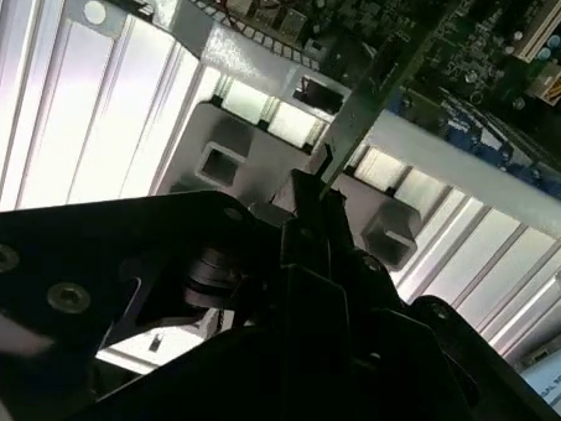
Q: which is nearer, pixel [424, 206] or pixel [100, 234]
A: pixel [100, 234]
